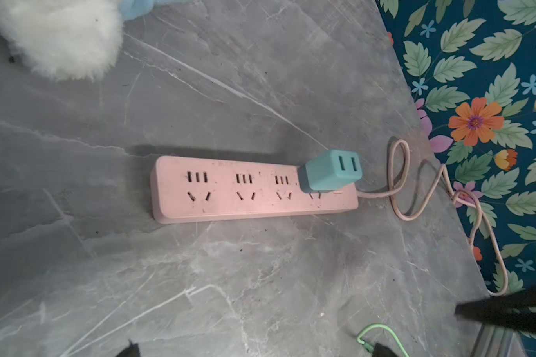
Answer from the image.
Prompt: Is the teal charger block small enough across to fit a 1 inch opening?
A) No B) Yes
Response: A

